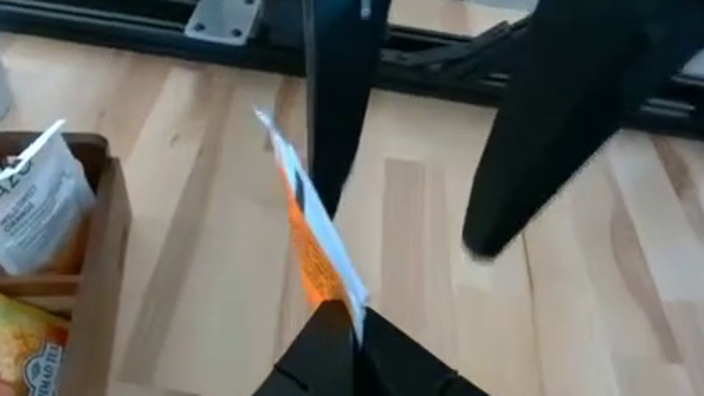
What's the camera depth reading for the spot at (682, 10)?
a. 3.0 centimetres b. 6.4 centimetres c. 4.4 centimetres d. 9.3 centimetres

d

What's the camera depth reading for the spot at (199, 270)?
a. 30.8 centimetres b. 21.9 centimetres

a

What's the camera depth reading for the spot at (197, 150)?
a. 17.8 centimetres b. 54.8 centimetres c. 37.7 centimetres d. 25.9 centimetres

c

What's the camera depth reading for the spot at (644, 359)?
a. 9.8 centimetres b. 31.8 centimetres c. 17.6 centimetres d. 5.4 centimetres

b

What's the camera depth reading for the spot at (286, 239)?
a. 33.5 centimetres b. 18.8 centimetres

a

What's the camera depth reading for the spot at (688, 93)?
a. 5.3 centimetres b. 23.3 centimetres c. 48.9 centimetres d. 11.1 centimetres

c

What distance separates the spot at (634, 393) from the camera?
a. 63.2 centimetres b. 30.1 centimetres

b

